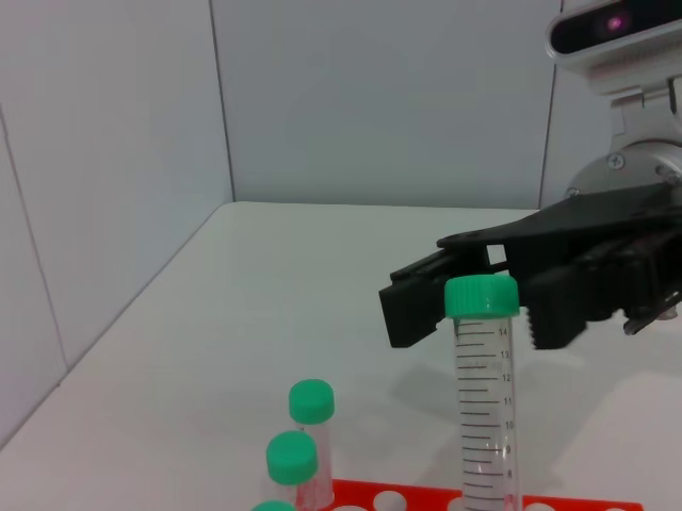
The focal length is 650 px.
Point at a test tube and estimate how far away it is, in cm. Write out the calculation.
Location: (292, 452)
Opposite edges: (269, 471), (317, 471)
Size in the image = 317 - 269 = 48 px
Physical size ≈ 1.9 cm
Distance = focal length × physical size / size in the image = 650 × 1.9 / 48 = 25.7 cm
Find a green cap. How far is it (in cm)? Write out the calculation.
Location: (311, 396)
Opposite edges: (289, 401), (334, 401)
Size in the image = 334 - 289 = 45 px
Physical size ≈ 2.0 cm
Distance = focal length × physical size / size in the image = 650 × 2.0 / 45 = 28.9 cm
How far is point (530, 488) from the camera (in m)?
0.392
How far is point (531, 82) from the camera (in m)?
0.704
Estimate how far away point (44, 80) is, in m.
0.446
